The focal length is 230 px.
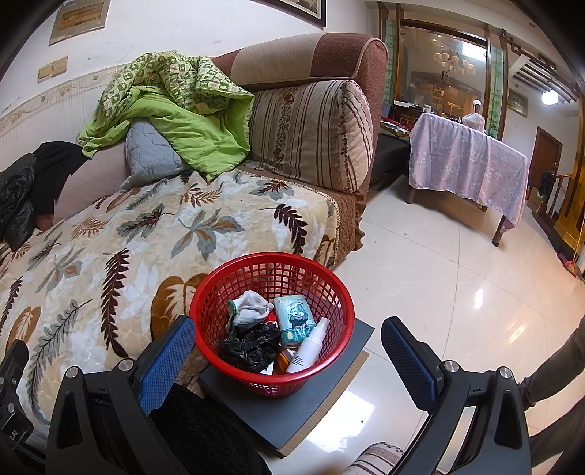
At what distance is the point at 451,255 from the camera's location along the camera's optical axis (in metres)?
1.10

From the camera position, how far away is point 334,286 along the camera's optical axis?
1.027 feet

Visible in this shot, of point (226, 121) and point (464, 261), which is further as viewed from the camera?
point (464, 261)

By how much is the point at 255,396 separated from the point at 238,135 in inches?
32.70

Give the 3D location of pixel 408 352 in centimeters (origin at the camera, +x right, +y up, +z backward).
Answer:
(4.9, -4.0, -7.5)

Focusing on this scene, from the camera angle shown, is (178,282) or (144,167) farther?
(144,167)

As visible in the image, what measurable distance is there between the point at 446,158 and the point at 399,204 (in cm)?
55.0

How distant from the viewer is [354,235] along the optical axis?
675 millimetres

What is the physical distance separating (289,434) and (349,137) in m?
0.65

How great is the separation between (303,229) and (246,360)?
30.6cm

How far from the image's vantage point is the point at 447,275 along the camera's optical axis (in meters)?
0.96

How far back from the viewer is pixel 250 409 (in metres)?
0.31

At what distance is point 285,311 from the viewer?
0.34 meters

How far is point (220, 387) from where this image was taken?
334 millimetres

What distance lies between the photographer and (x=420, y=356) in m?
0.07

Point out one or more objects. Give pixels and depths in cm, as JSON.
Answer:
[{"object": "dark board", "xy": [293, 409], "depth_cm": 31.3}, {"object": "red basket", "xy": [272, 322], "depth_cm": 32.1}]

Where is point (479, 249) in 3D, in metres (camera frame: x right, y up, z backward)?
(1.353, 0.024, -1.163)

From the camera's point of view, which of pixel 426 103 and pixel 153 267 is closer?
pixel 153 267
